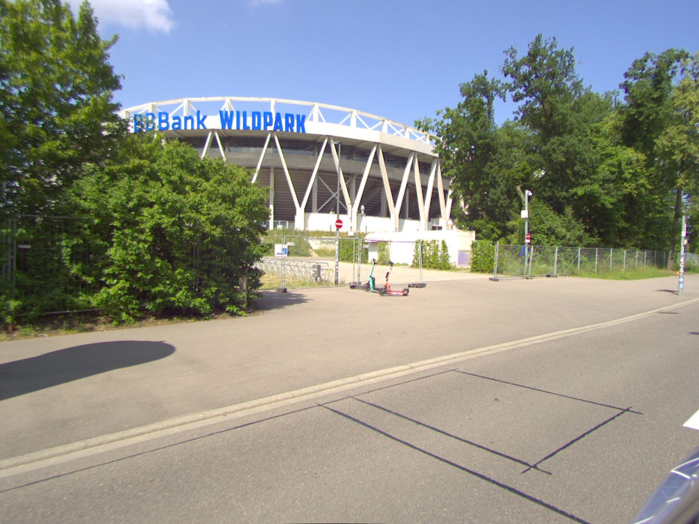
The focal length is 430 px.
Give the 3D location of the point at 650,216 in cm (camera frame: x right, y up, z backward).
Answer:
(3762, 543, -5544)

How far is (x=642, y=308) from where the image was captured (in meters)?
14.3

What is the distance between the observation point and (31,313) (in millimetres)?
7546

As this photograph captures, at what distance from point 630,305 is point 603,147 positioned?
26776 millimetres

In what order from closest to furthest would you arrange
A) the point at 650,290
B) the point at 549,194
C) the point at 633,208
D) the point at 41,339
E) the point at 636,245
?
the point at 41,339 → the point at 650,290 → the point at 549,194 → the point at 633,208 → the point at 636,245

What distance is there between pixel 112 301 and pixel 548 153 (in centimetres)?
3854

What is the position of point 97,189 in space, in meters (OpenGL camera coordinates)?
(-5.10, 1.41, -8.61)

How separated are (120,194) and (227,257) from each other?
2.86 m

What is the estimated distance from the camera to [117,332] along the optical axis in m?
7.89

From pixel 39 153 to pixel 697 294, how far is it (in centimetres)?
2389

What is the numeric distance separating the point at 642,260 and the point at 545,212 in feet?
53.7

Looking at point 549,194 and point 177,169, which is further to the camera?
point 549,194

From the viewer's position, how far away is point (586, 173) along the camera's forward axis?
1432 inches

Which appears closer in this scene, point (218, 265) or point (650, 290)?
point (218, 265)

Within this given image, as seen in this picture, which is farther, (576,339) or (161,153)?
(161,153)

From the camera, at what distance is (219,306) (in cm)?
1033

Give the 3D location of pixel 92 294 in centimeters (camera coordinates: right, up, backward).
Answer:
(-522, -65, -866)

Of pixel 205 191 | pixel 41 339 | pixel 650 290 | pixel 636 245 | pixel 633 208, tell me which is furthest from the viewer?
pixel 636 245

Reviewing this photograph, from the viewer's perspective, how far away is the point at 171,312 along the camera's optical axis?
31.0 ft

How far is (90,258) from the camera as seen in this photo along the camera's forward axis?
8483 millimetres

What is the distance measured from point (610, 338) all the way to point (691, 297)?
12.9 m

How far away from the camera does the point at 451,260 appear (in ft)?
120

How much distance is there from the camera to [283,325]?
29.3 ft
